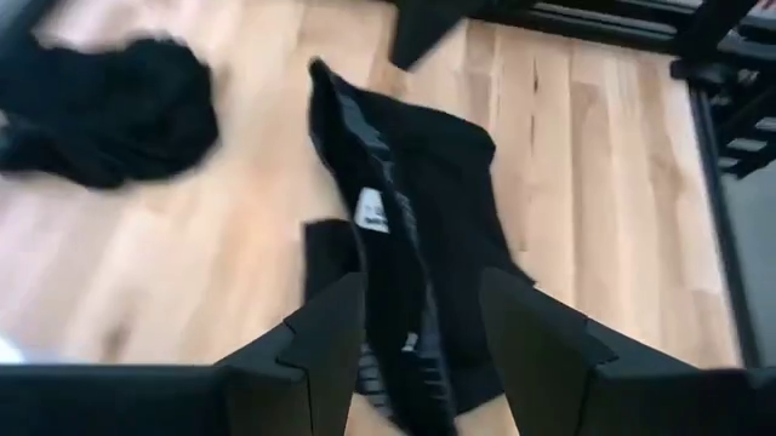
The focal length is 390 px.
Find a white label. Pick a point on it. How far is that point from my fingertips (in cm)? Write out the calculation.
Where the fingertips would meet: pixel (427, 290), depth ≈ 11.0 cm
White label: pixel (372, 214), depth ≈ 33.3 cm
Forward = object depth - fingertip depth = 33.3 - 11.0 = 22.3 cm
Right of the fingertips ≈ -2.6 cm
Down from the fingertips ≈ -2.5 cm
Distance = √(forward² + right² + down²) = √(22.3² + (-2.6)² + (-2.5)²) = 22.6 cm
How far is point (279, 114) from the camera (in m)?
0.43
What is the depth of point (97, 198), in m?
0.38
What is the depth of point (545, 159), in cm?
41.4
